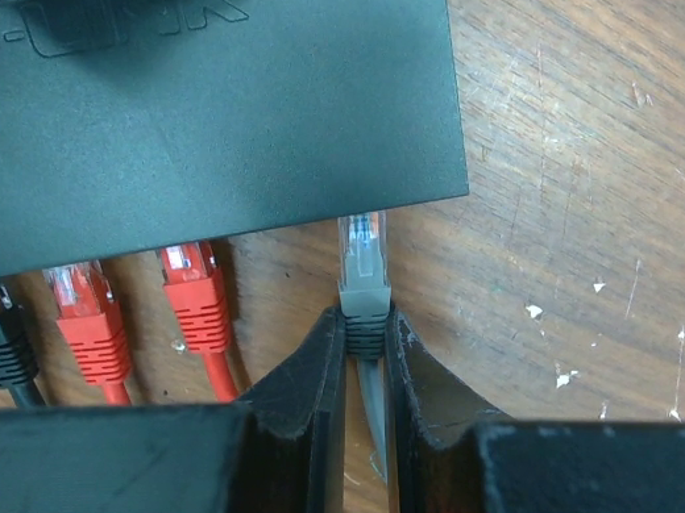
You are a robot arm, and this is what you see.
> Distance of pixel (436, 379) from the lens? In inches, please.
About 3.7 inches
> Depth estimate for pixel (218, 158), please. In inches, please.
About 4.5 inches
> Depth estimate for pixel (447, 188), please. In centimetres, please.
About 11.5 centimetres
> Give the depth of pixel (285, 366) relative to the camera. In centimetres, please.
About 10.2 centimetres
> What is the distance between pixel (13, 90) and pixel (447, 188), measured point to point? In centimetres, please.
About 9.4 centimetres
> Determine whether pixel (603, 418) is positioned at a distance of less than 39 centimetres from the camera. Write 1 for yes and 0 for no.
1
